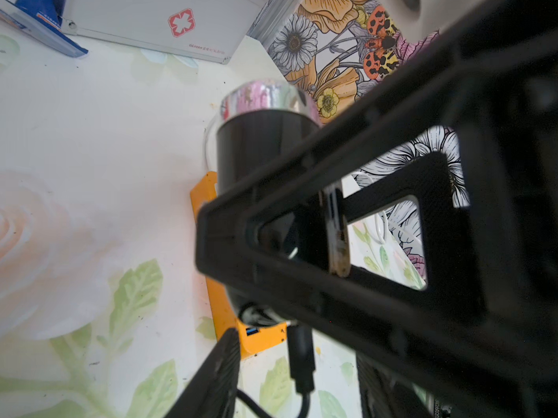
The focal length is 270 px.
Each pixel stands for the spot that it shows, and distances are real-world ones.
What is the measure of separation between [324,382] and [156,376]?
16.4cm

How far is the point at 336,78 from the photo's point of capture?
619 mm

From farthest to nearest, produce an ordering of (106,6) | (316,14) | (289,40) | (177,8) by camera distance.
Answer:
(289,40)
(316,14)
(177,8)
(106,6)

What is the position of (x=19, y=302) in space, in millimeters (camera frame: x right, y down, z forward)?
(-146, 49, 167)

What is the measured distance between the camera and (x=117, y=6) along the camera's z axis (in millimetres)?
284

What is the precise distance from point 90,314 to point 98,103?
0.607ft

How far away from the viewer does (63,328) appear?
0.569 ft

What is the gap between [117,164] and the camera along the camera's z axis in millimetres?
247

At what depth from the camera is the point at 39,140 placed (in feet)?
0.707

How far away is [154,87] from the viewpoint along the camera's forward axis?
325 millimetres

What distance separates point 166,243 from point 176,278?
0.100ft

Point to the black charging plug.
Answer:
[301, 357]

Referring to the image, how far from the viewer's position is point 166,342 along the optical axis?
0.668ft

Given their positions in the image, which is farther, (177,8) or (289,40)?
(289,40)

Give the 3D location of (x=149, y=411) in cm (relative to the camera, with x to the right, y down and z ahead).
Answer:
(-7.9, 11.7, 18.0)

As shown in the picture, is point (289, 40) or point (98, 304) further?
point (289, 40)

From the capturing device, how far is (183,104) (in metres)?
0.345

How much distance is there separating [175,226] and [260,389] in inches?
5.91
